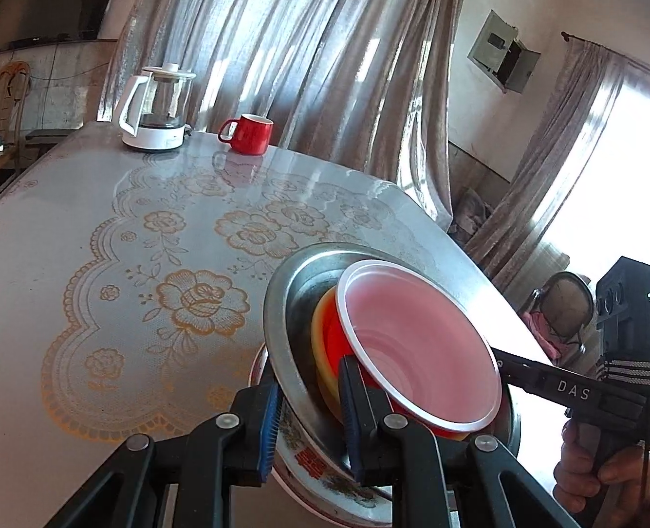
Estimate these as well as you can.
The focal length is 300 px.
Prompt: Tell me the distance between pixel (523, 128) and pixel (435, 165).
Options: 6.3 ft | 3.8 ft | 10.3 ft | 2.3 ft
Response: 3.8 ft

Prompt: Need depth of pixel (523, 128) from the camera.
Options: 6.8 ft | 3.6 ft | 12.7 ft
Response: 6.8 ft

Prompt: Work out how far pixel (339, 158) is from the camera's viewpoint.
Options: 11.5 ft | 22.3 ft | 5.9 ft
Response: 5.9 ft

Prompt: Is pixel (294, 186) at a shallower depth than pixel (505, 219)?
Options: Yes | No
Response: Yes

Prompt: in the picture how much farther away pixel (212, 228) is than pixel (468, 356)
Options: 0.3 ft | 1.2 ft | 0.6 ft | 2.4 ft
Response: 0.6 ft

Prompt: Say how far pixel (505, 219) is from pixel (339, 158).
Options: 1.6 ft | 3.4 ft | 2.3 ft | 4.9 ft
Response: 4.9 ft

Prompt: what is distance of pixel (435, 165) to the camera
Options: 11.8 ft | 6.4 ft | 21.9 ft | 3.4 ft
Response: 6.4 ft

